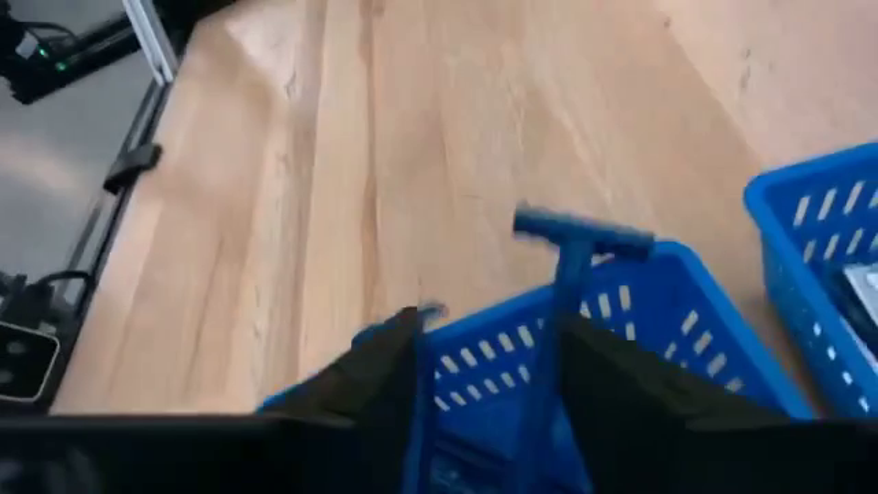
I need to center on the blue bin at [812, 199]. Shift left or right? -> Right.
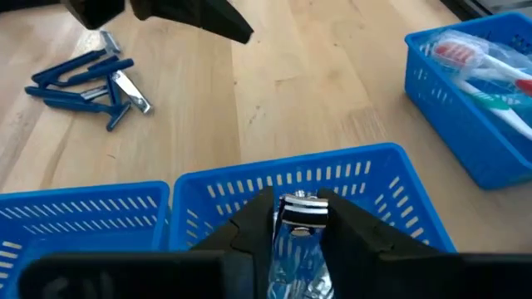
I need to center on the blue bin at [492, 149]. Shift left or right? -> Right.
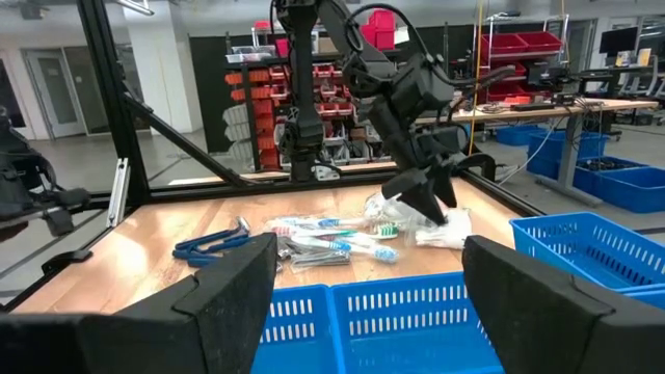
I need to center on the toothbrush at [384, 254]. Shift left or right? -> Right.
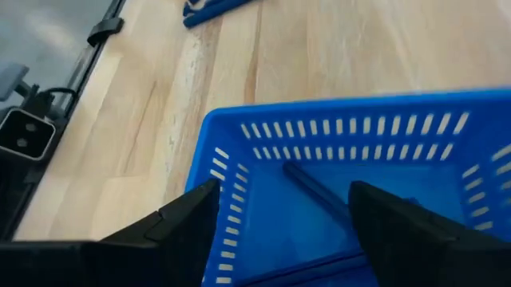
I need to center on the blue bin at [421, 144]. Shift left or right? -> Right.
